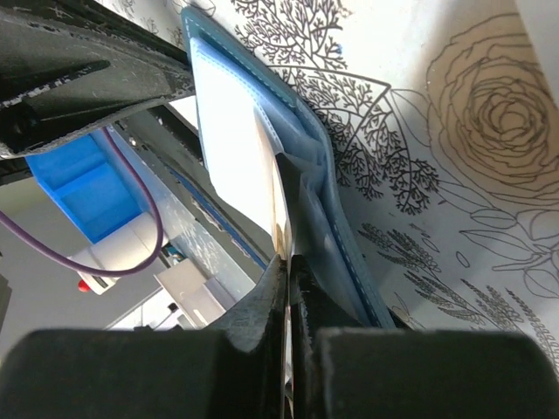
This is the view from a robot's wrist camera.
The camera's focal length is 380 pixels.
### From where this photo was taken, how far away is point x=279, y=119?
around 120 millimeters

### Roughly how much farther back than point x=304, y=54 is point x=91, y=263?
around 579 millimeters

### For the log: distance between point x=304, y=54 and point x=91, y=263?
around 688 millimeters

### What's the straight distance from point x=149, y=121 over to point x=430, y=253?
around 240 millimeters

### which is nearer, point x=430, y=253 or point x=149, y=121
point x=430, y=253

